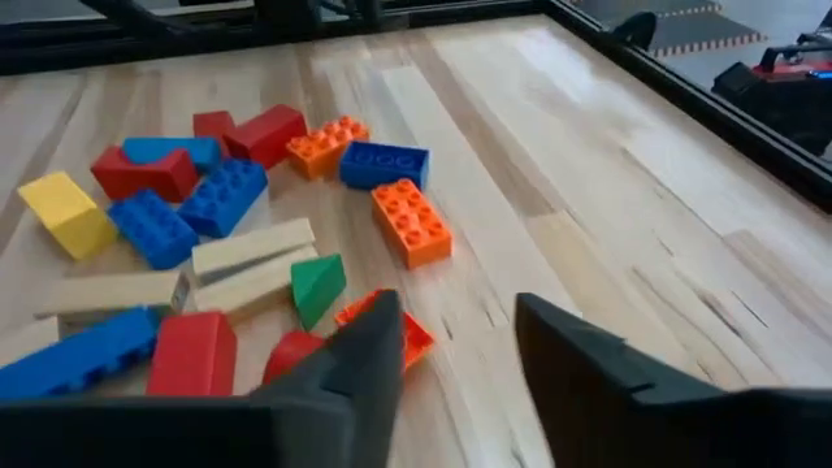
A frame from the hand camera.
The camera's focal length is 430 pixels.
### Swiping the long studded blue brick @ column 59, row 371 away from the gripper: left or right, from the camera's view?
left

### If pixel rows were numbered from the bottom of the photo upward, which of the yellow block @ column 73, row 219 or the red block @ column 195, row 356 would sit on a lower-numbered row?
the red block

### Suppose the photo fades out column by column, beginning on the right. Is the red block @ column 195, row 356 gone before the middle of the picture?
no

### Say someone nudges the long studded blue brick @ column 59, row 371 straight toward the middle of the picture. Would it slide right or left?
right

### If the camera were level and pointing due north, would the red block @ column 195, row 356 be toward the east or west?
west

